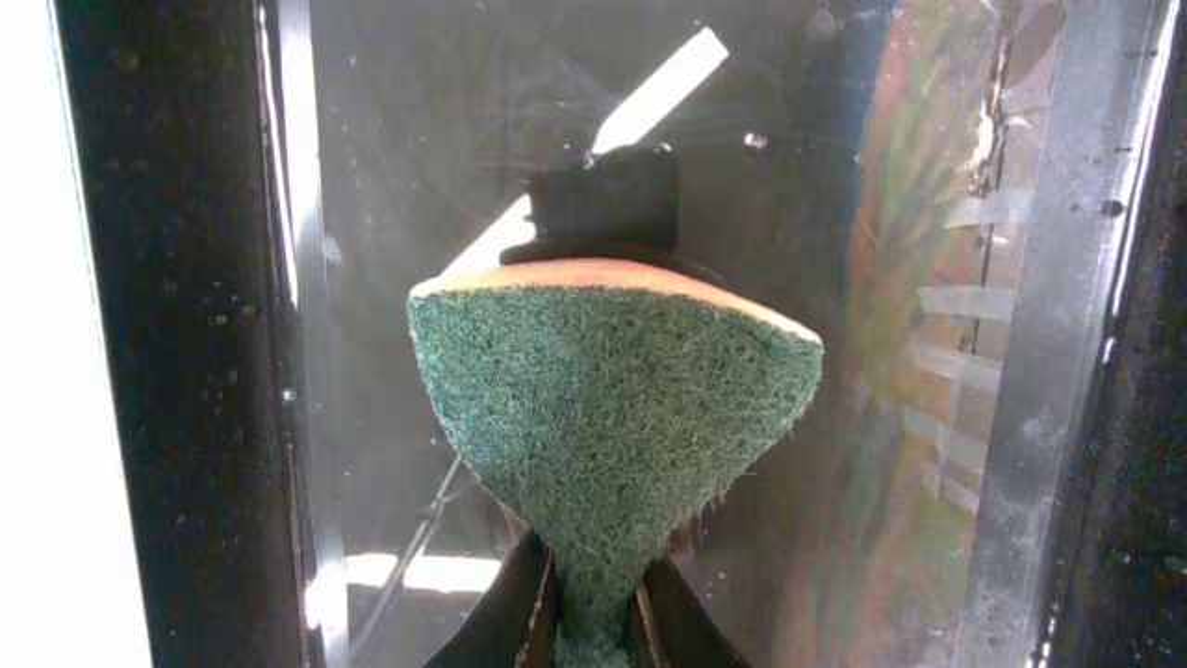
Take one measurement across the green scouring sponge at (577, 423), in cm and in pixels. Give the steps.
True size ≈ 5.0 cm
Edge pixels: (408, 305), (700, 509)
Size in the image = √((700 − 408)² + (509 − 305)²) = 356 px
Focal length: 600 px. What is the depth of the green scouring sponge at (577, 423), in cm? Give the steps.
Distance from the camera = focal length × true size / size in the image = 600 × 5.0 / 356 = 8.4 cm
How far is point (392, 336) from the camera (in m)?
0.13
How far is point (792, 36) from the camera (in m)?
0.11
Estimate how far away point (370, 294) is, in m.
0.13
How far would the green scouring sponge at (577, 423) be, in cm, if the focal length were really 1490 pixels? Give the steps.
Distance from the camera = focal length × true size / size in the image = 1490 × 5.0 / 356 = 20.9 cm
